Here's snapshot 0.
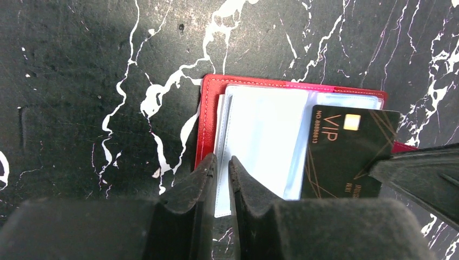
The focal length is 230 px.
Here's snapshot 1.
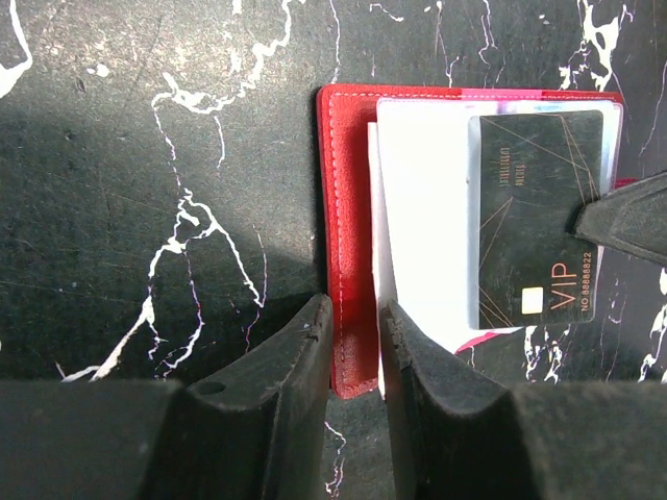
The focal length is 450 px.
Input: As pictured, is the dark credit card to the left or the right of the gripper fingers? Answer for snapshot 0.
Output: right
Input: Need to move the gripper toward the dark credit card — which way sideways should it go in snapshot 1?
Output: right
